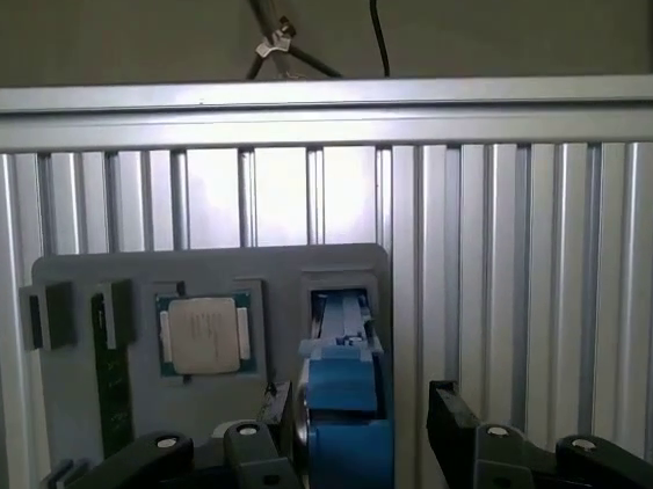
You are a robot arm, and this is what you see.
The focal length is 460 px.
The picture puts the disk seen at (348,398) at a depth of 118 millimeters.
Measured in 3D, the distance from the green memory stick seen at (108,380) to the small square silver chip seen at (204,334) is 58 millimeters.
The distance of the point at (614,68) from the disk seen at (348,398) is about 1192 millimeters.
